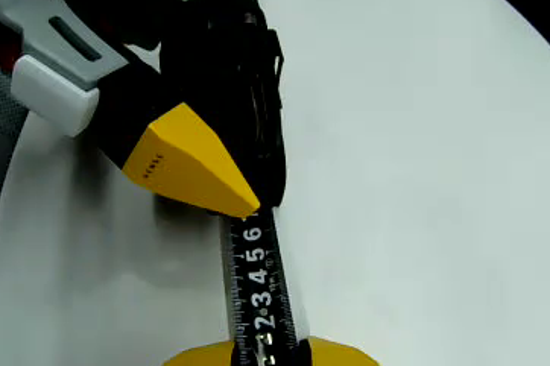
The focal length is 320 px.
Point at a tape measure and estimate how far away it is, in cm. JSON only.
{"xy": [265, 337], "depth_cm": 10.7}
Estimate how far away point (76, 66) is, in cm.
9.6
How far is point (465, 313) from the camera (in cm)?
12.6
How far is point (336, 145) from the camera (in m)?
0.177
